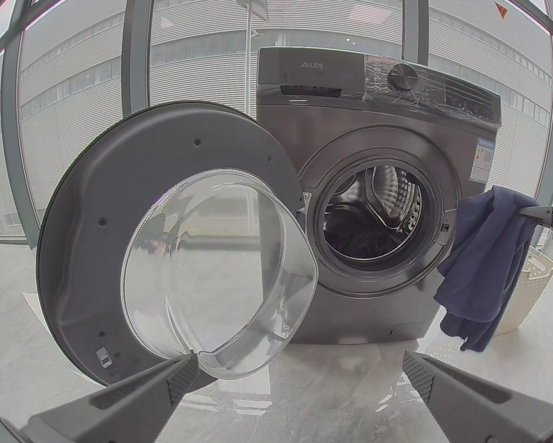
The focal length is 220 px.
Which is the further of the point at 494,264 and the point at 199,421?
the point at 199,421

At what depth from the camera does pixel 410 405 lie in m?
0.43

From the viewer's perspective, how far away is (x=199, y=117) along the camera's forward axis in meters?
0.23

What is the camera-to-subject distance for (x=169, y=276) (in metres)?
0.25

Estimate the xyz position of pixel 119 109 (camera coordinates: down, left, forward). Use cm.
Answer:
(-67.2, 92.9, 108.4)

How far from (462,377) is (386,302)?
2.020 ft

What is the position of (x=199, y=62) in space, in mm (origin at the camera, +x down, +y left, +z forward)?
(-891, 440, 1061)

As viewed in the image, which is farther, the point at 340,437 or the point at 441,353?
the point at 441,353

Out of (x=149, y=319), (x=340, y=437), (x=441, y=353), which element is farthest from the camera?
(x=441, y=353)

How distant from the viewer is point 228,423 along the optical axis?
0.43 meters

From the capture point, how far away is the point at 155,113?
20.2 cm

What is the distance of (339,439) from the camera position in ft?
1.24

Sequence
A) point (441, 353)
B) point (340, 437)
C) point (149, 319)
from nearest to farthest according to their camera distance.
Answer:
point (149, 319) < point (340, 437) < point (441, 353)

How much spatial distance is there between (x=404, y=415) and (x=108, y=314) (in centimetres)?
72.5

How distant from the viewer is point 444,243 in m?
0.49

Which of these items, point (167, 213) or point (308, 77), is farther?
point (308, 77)

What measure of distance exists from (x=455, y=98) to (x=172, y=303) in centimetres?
65.3

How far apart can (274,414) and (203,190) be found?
592 millimetres

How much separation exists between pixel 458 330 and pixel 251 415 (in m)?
0.59

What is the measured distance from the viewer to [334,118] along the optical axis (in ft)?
1.37

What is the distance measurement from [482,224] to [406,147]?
228mm

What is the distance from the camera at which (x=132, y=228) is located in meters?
0.20

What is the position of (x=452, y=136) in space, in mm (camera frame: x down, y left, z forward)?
(-206, -394, 393)
